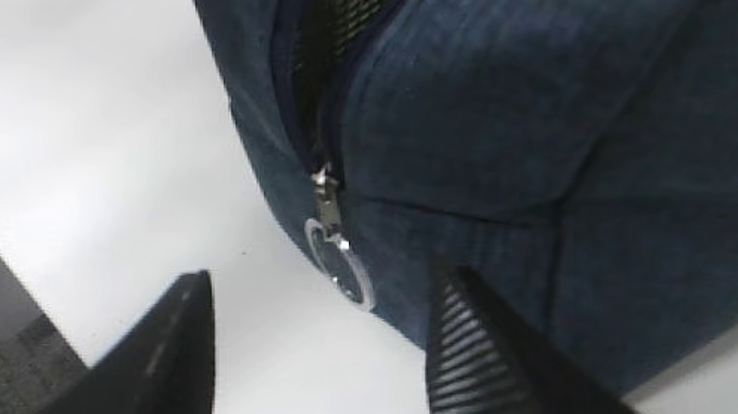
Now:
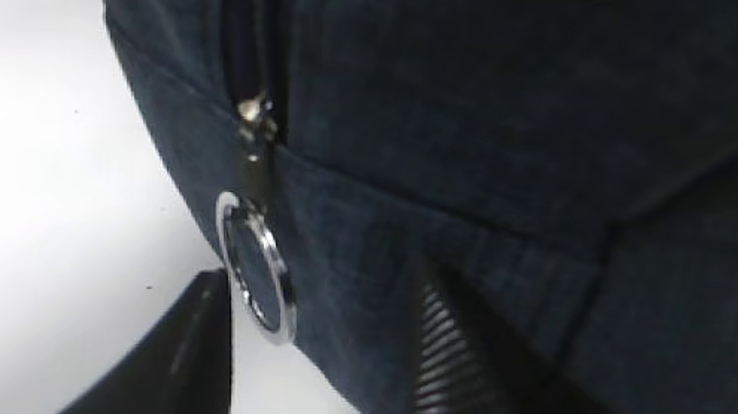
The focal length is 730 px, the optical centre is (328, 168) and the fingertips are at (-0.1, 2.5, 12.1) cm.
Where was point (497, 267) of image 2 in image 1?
[494, 246]
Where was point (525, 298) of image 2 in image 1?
[517, 261]
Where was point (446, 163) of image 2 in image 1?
[444, 187]
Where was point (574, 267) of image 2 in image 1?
[541, 232]
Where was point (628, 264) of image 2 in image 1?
[571, 224]
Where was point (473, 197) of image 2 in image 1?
[464, 204]
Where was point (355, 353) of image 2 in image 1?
[421, 308]
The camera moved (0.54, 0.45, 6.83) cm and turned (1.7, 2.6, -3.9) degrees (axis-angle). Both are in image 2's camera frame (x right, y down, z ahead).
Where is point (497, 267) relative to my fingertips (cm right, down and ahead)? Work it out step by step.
Same point in image 1: (494, 246)
Lens distortion: small
Without the rotation = (494, 246) rotated by (-1.7, -2.6, 3.9) degrees = (454, 277)
Parallax in x = 454 - 497 = -43 px
Pixels from centre = 454 - 328 = 126 px
Depth = (focal length * move right - pixels from centre * move ahead) / parallax = (730 * 0.54 - 126 * 6.83) / (-43) = (394.2 - 860.58) / (-43) = -466.38 / (-43) = 10.8 cm
Right of the camera = (x - centre x) * depth / focal length = (497 - 328) * 10.8 / 730 = 2.5 cm
Down from the camera = (y - centre y) * depth / focal length = (267 - 168) * 10.8 / 730 = 1.5 cm
Offset = (right, down, depth) - fingertips = (2.5, 1.5, 10.8) - (-0.1, 2.5, 12.1) = (2.6, -1.0, -1.3) cm
Would closing now pinch that exact spot? maybe
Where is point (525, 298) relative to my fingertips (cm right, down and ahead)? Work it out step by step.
Same point in image 1: (517, 261)
Lens distortion: small
Without the rotation = (517, 261) rotated by (-1.7, -2.6, 3.9) degrees = (475, 293)
Parallax in x = 475 - 525 = -50 px
Pixels from centre = 475 - 328 = 147 px
Depth = (focal length * move right - pixels from centre * move ahead) / parallax = (730 * 0.54 - 147 * 6.83) / (-50) = (394.2 - 1004.01) / (-50) = -609.81 / (-50) = 12.2 cm
Right of the camera = (x - centre x) * depth / focal length = (525 - 328) * 12.2 / 730 = 3.3 cm
Down from the camera = (y - centre y) * depth / focal length = (298 - 168) * 12.2 / 730 = 2.2 cm
Offset = (right, down, depth) - fingertips = (3.3, 2.2, 12.2) - (-0.1, 2.5, 12.1) = (3.4, -0.3, 0.1) cm
Would closing now pinch that exact spot? maybe
